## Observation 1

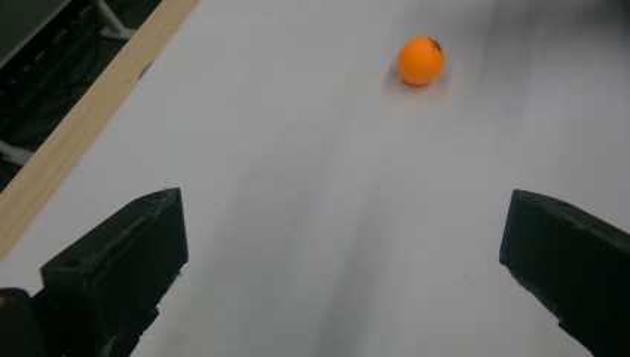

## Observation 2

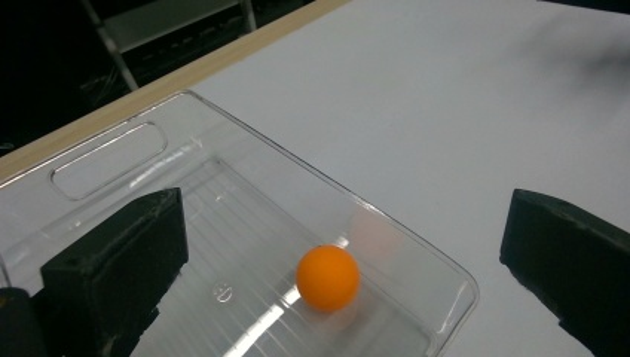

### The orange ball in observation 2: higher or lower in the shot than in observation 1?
Lower.

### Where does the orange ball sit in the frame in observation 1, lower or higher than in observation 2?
Higher.

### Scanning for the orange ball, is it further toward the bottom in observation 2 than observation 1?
Yes.

